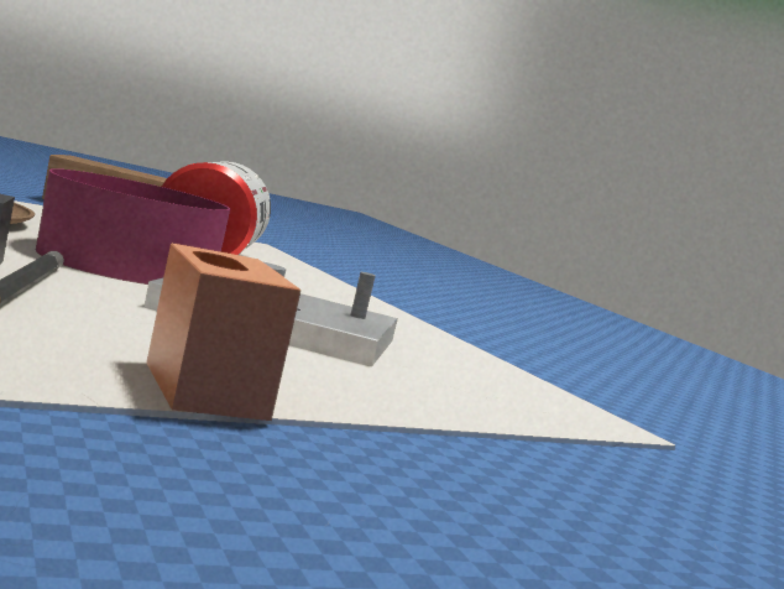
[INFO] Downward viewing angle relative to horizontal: 8 deg
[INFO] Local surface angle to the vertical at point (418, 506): 90 deg
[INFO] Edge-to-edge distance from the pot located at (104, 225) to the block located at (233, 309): 7in
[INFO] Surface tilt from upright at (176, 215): 0 deg
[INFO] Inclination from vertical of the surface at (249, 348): 0 deg
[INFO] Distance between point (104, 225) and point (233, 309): 10in
